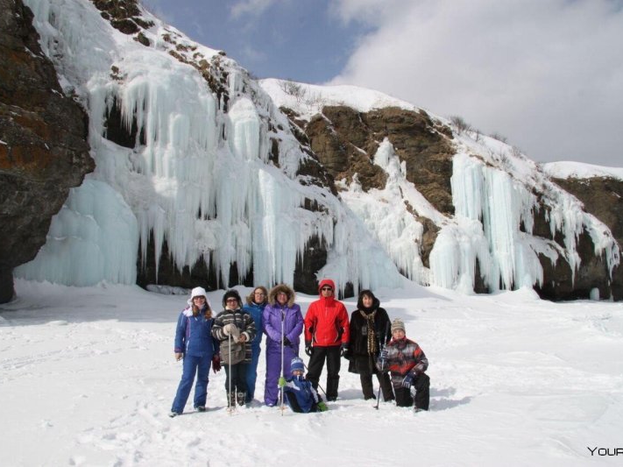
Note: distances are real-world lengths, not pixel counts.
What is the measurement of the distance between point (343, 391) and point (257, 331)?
164cm

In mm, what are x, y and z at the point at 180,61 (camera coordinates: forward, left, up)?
(17612, 5235, 6853)

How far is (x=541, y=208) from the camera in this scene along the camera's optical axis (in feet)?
96.8

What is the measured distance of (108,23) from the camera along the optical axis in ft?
57.0

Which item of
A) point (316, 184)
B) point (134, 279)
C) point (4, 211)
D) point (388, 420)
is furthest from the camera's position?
point (316, 184)

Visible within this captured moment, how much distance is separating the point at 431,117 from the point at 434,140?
2468 mm

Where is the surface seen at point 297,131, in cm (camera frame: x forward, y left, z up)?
(2263, 71, 525)

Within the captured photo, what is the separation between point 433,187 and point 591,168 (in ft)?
82.4

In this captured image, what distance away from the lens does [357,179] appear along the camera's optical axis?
1159 inches

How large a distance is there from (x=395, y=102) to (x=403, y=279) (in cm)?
1515

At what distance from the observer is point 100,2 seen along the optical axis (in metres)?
18.0

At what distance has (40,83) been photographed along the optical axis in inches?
476

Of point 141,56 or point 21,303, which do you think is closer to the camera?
point 21,303

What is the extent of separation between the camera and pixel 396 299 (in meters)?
20.7

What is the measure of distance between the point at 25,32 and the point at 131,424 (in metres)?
12.6

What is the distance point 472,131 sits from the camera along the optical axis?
39585mm

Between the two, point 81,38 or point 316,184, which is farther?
point 316,184

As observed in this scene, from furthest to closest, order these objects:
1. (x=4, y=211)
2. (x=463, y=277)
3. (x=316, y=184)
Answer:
(x=463, y=277), (x=316, y=184), (x=4, y=211)

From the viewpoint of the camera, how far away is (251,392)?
5.28m

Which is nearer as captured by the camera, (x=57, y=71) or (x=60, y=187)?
(x=60, y=187)

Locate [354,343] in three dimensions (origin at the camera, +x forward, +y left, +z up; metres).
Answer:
(5.54, -0.55, -1.39)

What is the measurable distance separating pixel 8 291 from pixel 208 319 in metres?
10.1

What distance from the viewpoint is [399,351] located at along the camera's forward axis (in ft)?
16.8
